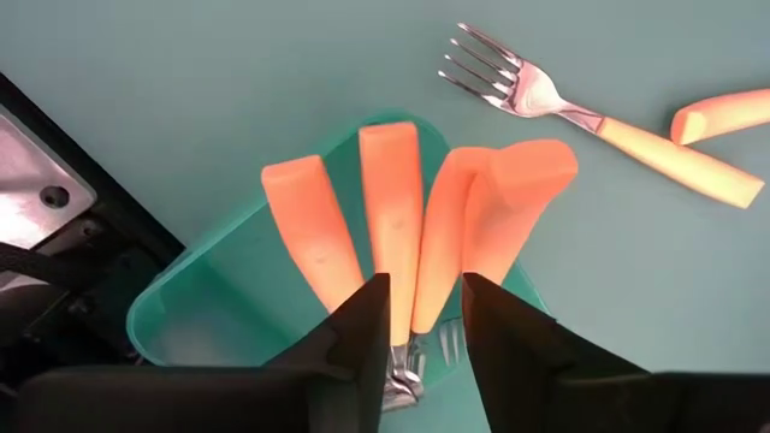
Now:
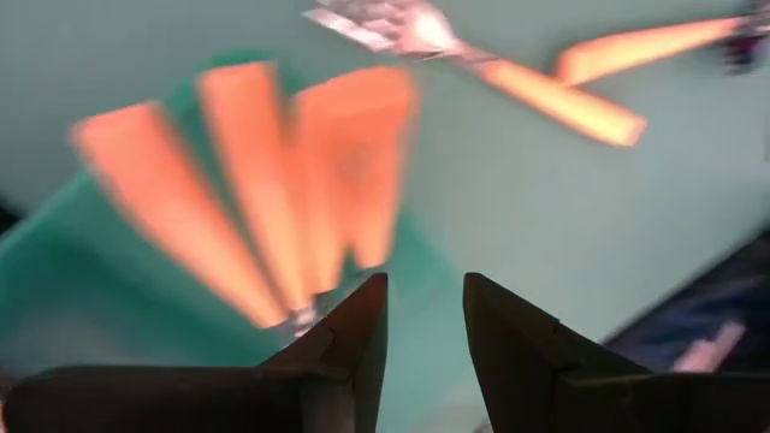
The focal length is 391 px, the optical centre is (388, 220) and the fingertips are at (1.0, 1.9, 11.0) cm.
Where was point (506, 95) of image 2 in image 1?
[614, 154]
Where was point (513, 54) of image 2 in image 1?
[618, 113]
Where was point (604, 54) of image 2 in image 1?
[723, 115]
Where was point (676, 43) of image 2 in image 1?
out of view
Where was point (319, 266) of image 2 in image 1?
[426, 306]
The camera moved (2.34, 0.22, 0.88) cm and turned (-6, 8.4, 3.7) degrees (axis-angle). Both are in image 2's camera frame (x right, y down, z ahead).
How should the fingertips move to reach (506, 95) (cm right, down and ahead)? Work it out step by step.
Same point in image 1: (614, 154)
Lens distortion: small
Corrected for the turn = (614, 154) rotated by (6, -8.4, -3.7) degrees = (542, 105)
Shift in x = 542 − 506 = 36 px
Pixels from centre = 542 − 388 = 154 px
Depth = (focal length × move right − pixels from centre × move ahead) / shift = (391 × 2.34 − 154 × 0.88) / 36 = (914.94 − 135.52) / 36 = 779.42 / 36 = 21.7 cm
Right of the camera = (x − centre x) × depth / focal length = (506 − 388) × 21.7 / 391 = 6.5 cm
Down from the camera = (y − centre y) × depth / focal length = (95 − 220) × 21.7 / 391 = -6.9 cm
From the fingertips = (right, down, depth) − fingertips = (6.5, -6.9, 21.7) − (1.0, 1.9, 11.0) = (5.5, -8.8, 10.7) cm
If I closed now, would that point be between the fingertips? no
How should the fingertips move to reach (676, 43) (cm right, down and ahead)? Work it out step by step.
Same point in image 1: out of view, so can't triangulate
Estimated depth ≈ 22.3 cm
Right of the camera ≈ 16.7 cm
Down from the camera ≈ -10.2 cm
From the fingertips = (right, down, depth) − fingertips = (16.7, -10.2, 22.3) − (1.0, 1.9, 11.0) = (15.7, -12.1, 11.3) cm
If I closed now, would that point be between the fingertips? no
